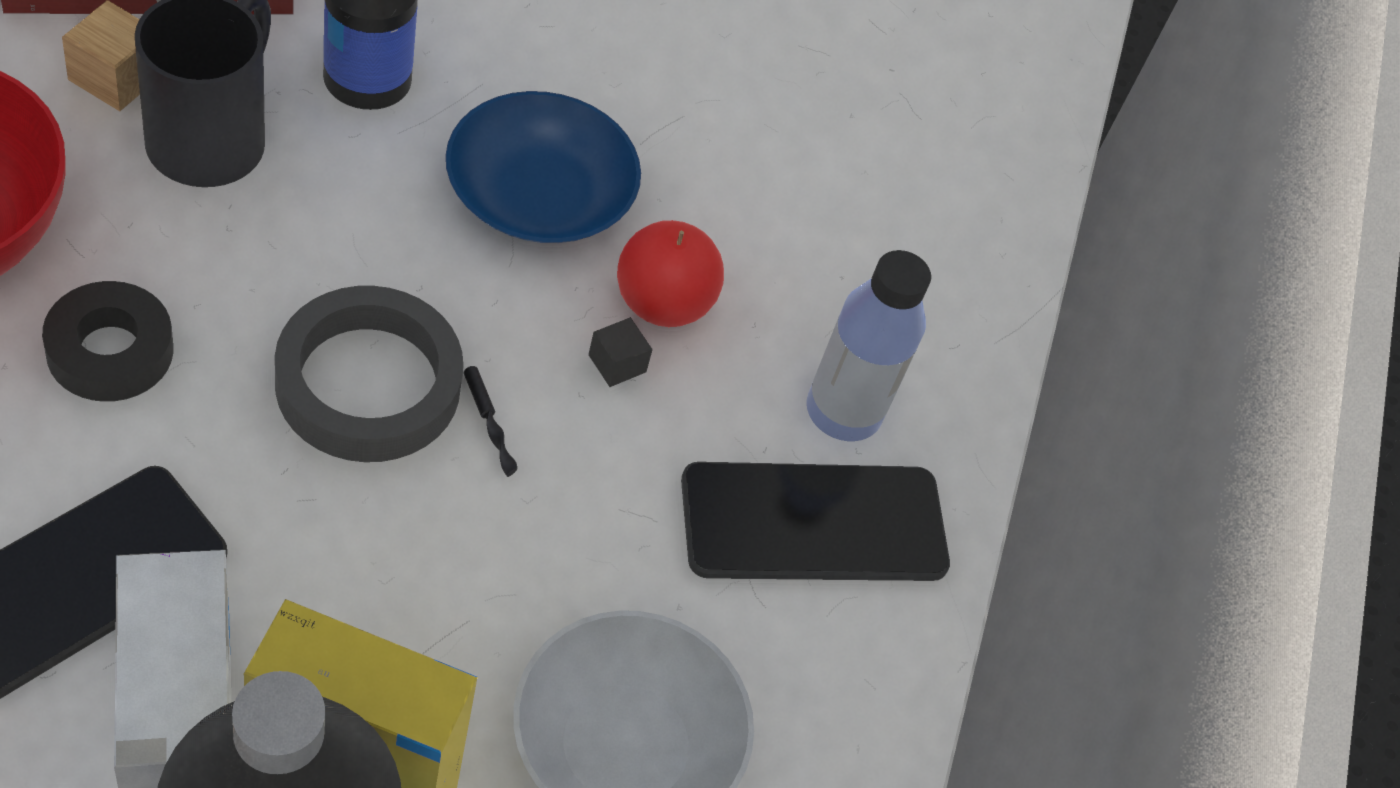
In this image, the depth of the block located at (620, 352) is roughly 43 inches.
The front-to-back separation from the bottle located at (870, 348) back to the spot at (1267, 75) is 9 inches.
Measured from the camera, the spot at (462, 132) is 46 inches away.
